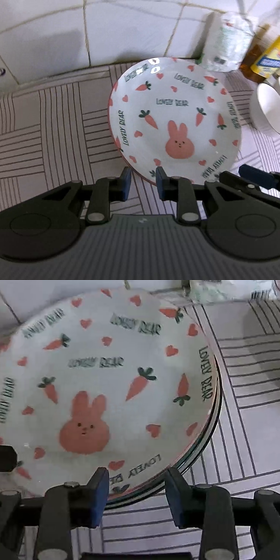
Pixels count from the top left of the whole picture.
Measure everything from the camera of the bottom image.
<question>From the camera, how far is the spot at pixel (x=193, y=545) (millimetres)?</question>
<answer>Around 190 mm</answer>
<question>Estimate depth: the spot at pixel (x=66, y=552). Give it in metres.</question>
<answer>Around 0.059 m</answer>
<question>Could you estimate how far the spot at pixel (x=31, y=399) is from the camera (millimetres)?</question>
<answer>Around 241 mm</answer>
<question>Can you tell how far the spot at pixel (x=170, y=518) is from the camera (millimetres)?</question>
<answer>Around 203 mm</answer>
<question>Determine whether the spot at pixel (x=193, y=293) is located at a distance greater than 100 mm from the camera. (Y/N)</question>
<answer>Y</answer>
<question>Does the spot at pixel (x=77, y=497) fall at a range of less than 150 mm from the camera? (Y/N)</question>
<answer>Y</answer>
